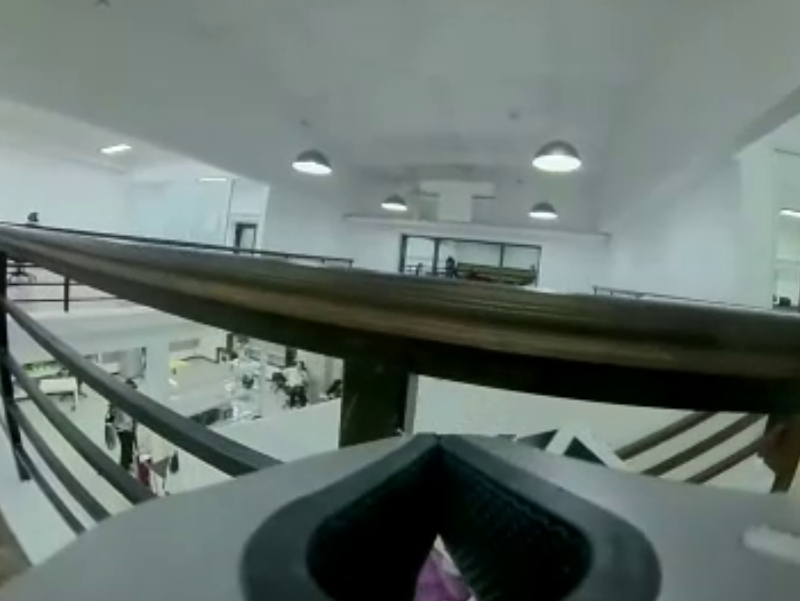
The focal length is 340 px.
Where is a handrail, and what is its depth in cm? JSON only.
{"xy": [609, 343], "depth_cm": 21.9}
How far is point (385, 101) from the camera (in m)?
4.882
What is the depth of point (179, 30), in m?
3.033
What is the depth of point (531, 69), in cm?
372.0
